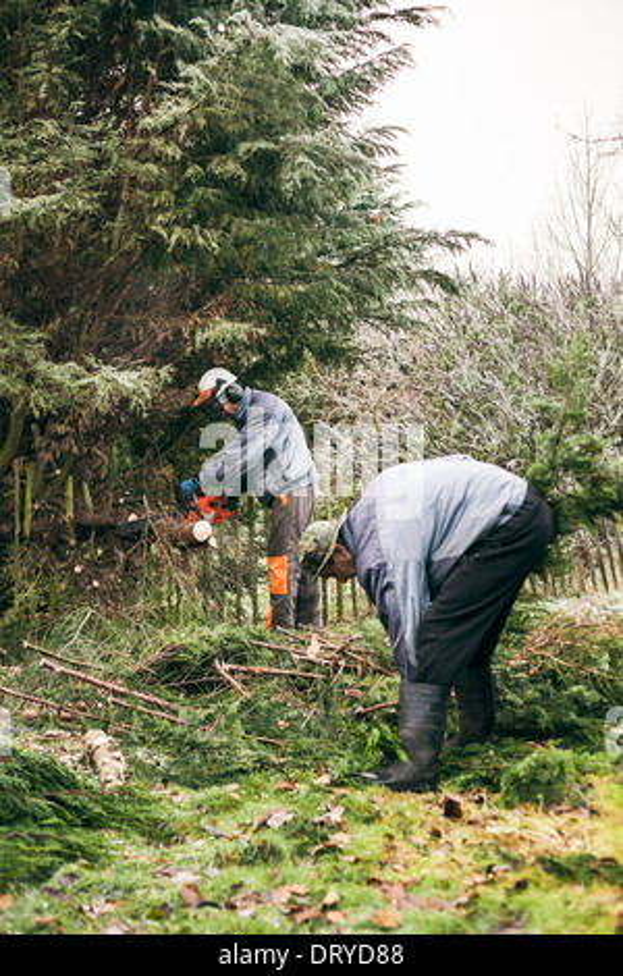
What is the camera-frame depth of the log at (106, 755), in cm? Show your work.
Opposite edges: (94, 729), (120, 787)
True span across the view ≈ 30.1 cm
Span in the image = √((120 − 94)² + (787 − 729)²) = 64 px
Focal length ≈ 750 px
Depth = focal length × true span ÷ span in the image = 750 × 30.1 ÷ 64 = 352.7 cm
